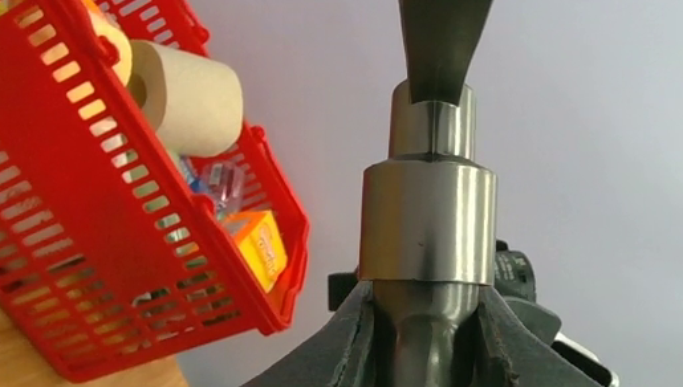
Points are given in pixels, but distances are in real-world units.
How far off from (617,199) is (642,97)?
154mm

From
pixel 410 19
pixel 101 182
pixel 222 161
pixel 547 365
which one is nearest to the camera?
pixel 547 365

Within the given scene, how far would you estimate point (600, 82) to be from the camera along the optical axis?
800 mm

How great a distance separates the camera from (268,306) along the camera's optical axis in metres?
0.555

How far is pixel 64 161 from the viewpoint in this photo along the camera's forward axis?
53.3cm

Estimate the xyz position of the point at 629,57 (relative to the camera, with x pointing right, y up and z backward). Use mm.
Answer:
(419, 200, -792)

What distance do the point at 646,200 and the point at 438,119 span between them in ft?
2.617

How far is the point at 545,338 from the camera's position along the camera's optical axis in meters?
0.285

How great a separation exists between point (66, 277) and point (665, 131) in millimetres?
779

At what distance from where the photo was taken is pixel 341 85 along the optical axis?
856 mm

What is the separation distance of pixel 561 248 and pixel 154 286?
558mm

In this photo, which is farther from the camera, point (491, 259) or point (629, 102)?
point (629, 102)

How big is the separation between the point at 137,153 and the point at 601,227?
63.1cm

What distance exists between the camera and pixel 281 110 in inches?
34.24

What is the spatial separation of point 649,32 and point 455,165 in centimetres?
82.3

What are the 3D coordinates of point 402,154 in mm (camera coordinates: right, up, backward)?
(14, 9, -126)

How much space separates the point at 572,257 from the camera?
2.669ft

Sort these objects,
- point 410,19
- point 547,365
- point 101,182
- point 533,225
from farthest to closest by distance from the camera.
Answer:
1. point 533,225
2. point 101,182
3. point 410,19
4. point 547,365

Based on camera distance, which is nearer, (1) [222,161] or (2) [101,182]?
(2) [101,182]

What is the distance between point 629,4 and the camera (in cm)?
79.0

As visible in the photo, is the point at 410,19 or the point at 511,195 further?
the point at 511,195

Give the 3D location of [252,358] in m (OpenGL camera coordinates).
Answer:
(-0.131, -0.250, -0.884)

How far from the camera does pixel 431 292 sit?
0.379 ft
